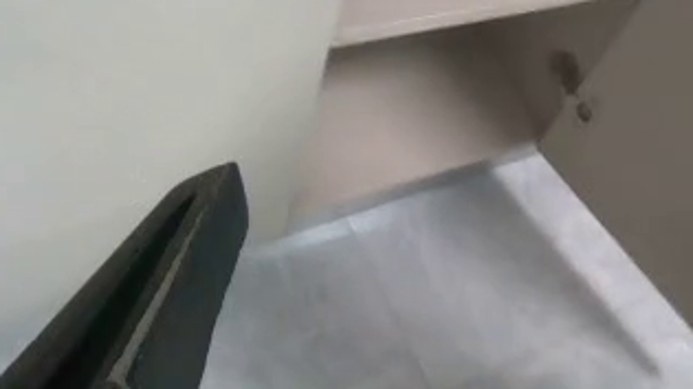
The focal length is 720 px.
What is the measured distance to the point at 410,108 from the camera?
37.07 inches

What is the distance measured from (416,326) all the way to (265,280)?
19.9 cm

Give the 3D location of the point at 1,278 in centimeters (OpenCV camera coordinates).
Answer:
(-29.7, 7.4, 67.5)

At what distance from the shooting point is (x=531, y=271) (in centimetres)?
97.8

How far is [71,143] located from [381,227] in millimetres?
477

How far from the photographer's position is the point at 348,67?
0.945 m

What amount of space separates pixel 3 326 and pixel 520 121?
66.1 cm

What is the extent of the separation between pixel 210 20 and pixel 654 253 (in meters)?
0.632

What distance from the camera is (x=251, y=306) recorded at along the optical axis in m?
0.875

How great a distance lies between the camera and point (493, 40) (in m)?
0.995

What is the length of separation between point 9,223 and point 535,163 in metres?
0.707

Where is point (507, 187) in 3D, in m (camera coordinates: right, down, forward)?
(0.237, -0.010, 1.022)

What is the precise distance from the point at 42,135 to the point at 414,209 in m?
0.540

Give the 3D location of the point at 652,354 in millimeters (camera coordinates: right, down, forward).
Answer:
(441, 232, 964)

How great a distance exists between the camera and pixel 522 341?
930mm

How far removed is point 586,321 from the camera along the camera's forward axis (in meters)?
0.962

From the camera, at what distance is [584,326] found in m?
0.961

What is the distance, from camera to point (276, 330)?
0.869 metres
